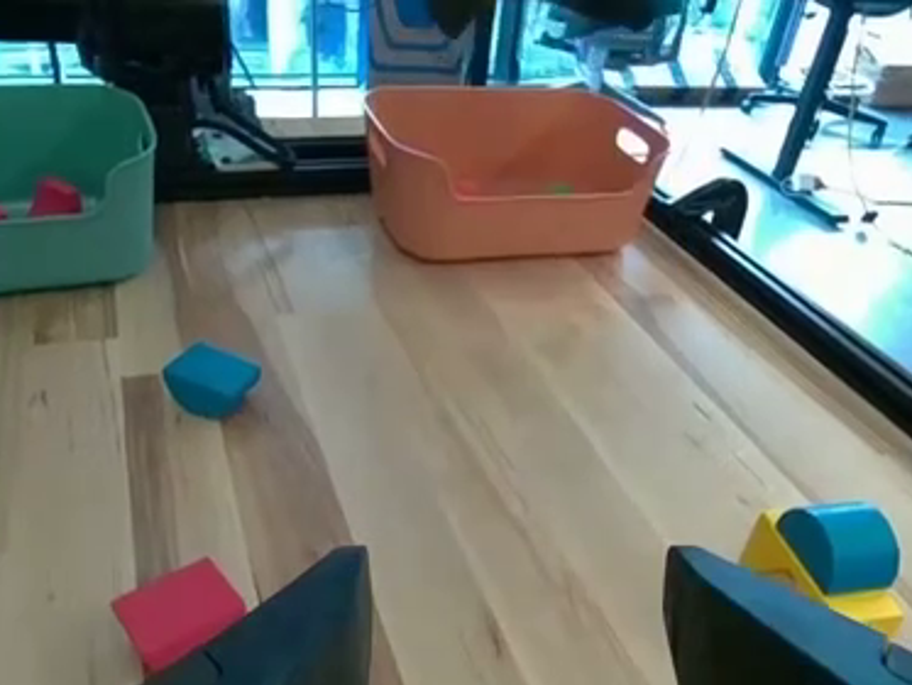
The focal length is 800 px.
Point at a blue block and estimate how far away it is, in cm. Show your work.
Location: (211, 377)
Edges: (173, 362), (245, 398)
Size in pixels = sqrt((245 - 173)**2 + (398 - 362)**2) = 80 px
Real size ~ 4.1 cm
Distance = focal length * real size / size in pixels = 800 * 4.1 / 80 = 41.0 cm
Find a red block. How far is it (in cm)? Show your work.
Location: (184, 607)
Edges: (129, 639), (230, 584)
Size in pixels = sqrt((230 - 129)**2 + (639 - 584)**2) = 115 px
Real size ~ 3.7 cm
Distance = focal length * real size / size in pixels = 800 * 3.7 / 115 = 25.7 cm
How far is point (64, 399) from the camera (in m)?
0.39
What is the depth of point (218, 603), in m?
0.28
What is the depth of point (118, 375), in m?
0.41
